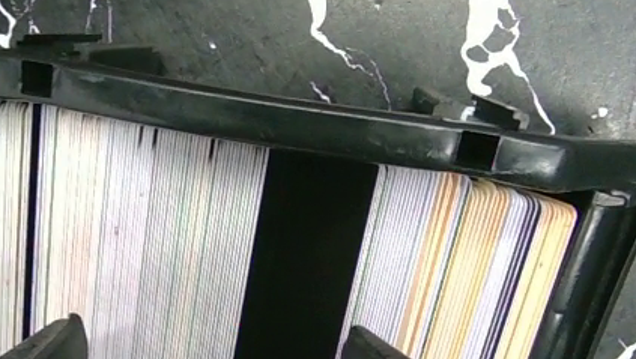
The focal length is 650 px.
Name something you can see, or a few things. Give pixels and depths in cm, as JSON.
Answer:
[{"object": "credit cards", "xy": [119, 281], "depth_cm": 16.1}, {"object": "black tray", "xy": [269, 131], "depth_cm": 13.1}]

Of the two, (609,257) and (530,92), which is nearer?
(609,257)

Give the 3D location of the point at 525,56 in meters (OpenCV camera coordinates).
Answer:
(0.058, -0.034, 0.202)

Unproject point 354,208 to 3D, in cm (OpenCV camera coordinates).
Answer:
(0.8, 0.7, 16.3)

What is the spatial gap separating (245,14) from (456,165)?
0.330 ft

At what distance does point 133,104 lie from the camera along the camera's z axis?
0.427 ft

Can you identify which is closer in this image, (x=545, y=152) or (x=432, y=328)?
(x=545, y=152)

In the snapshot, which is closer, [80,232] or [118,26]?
[80,232]

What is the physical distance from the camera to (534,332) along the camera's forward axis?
0.173m

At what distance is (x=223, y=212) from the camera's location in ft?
0.515

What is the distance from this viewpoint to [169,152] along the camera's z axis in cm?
15.3

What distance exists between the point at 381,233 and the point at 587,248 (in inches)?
1.95

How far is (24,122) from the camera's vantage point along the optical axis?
15.4 cm

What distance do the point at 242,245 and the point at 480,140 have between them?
0.204 feet

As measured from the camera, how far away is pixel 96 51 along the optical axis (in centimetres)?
14.8

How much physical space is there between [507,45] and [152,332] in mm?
129

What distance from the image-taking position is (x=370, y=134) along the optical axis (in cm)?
12.8

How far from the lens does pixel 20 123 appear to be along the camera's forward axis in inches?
6.08
